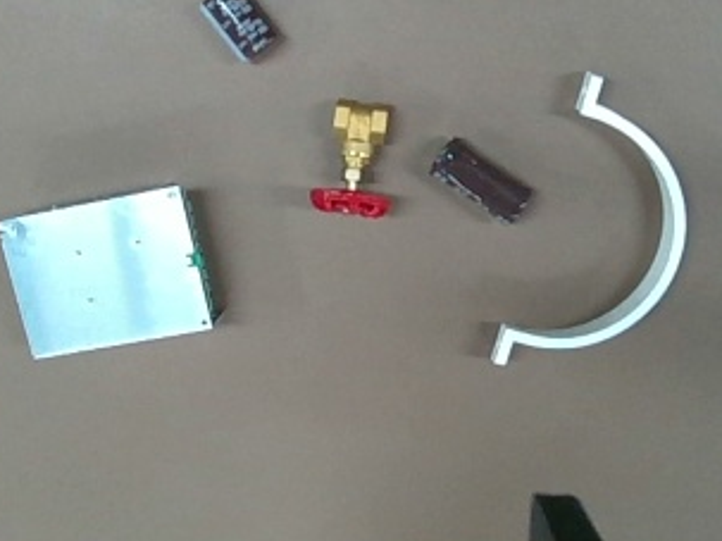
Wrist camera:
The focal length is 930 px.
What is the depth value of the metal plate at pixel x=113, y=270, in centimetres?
60.7 centimetres from the camera.

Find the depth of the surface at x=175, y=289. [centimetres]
Depth: 60.8 centimetres.

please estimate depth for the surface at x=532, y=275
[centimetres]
It's about 63.1 centimetres away.

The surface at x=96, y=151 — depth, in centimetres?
It's roughly 62.4 centimetres from the lens.

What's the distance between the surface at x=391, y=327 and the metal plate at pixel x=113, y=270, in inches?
Straight line: 7.6 inches.

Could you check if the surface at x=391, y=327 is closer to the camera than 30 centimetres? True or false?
False

